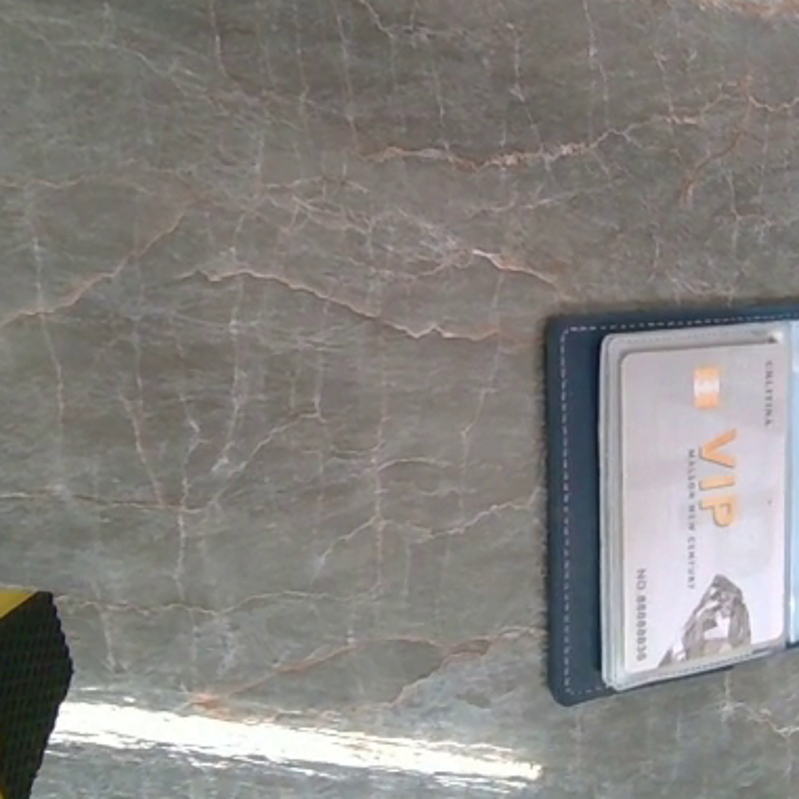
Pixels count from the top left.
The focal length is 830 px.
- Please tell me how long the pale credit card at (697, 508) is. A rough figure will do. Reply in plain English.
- The estimate for the length of the pale credit card at (697, 508) is 4 in.
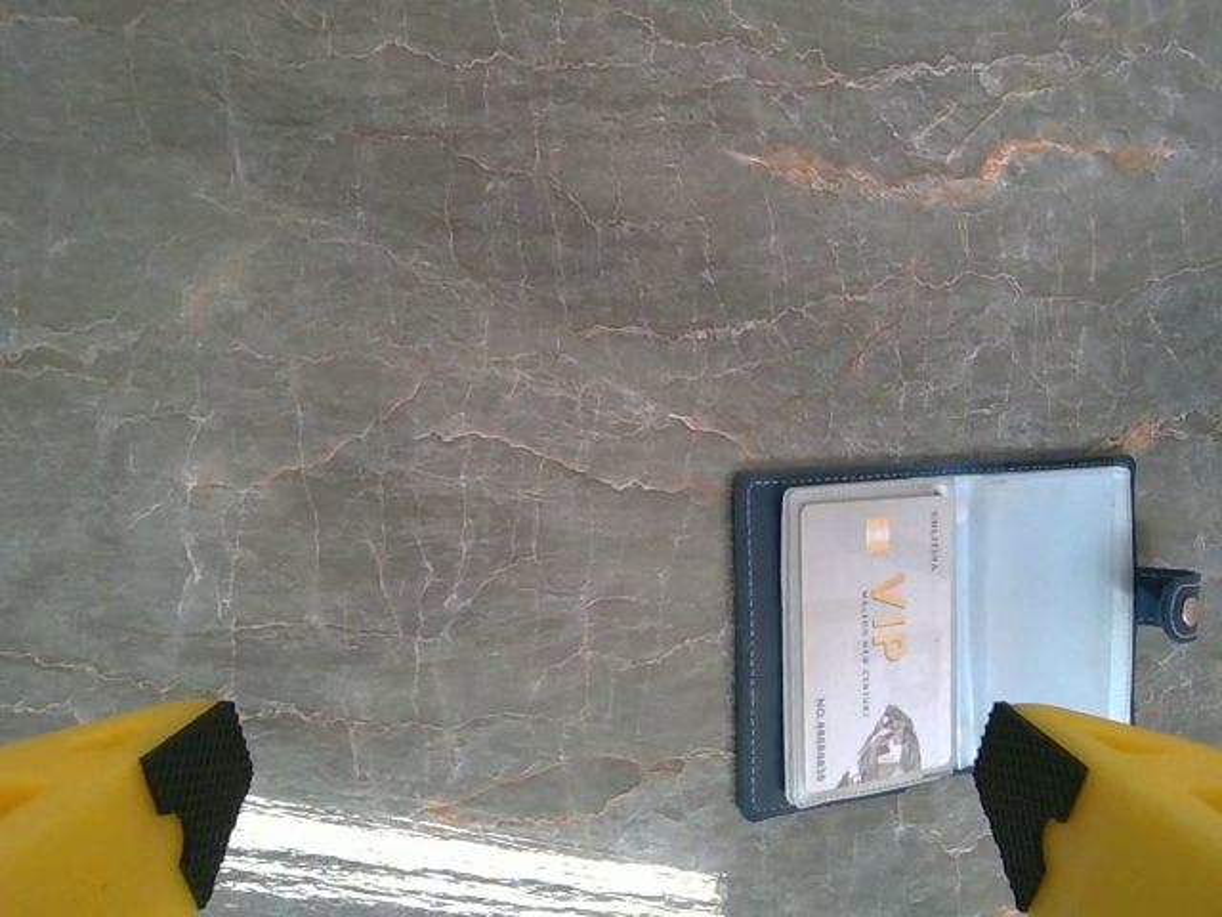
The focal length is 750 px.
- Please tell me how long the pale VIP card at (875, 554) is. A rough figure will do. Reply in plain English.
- The estimate for the length of the pale VIP card at (875, 554) is 3 in.
